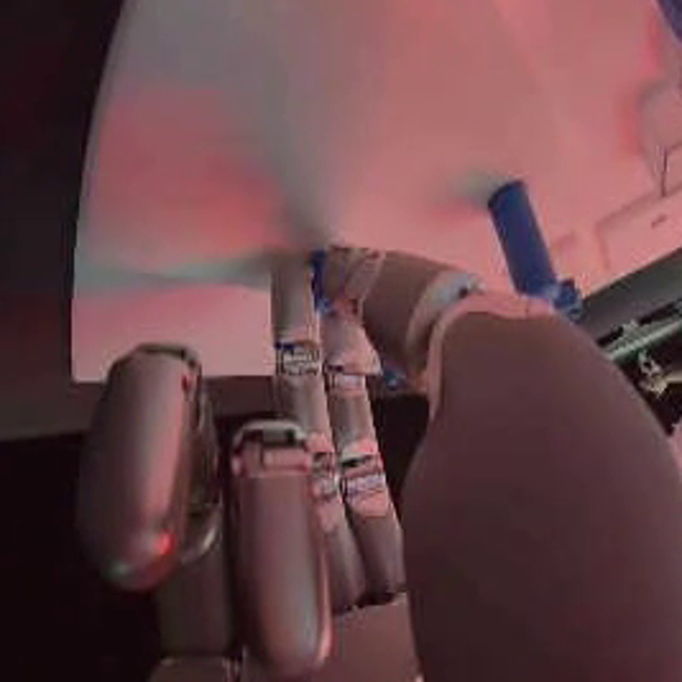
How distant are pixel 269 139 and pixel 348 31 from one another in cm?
3.1

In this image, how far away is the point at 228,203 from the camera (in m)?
0.105

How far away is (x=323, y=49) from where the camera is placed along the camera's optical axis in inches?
2.88

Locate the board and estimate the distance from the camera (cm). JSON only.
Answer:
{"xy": [427, 42], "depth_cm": 7.5}

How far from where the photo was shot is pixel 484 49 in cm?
7.8

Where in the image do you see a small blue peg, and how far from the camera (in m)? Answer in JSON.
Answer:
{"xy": [527, 243], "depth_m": 0.108}

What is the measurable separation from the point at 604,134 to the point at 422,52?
0.091m

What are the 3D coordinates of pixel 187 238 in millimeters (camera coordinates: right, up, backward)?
(-52, 28, -111)

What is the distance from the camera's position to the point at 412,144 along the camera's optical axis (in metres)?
0.104

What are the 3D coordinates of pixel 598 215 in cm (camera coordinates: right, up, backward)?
(14.6, 6.5, -16.0)

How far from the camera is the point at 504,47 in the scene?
7.8cm

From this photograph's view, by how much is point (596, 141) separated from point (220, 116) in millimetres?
139

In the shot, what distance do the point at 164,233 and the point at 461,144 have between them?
0.100 m

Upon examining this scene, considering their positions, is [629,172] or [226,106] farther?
[629,172]

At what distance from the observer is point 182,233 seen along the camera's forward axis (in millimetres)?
109

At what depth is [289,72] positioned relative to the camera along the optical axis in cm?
7.6

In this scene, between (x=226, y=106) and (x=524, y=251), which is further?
(x=524, y=251)

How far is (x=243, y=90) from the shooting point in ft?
0.253
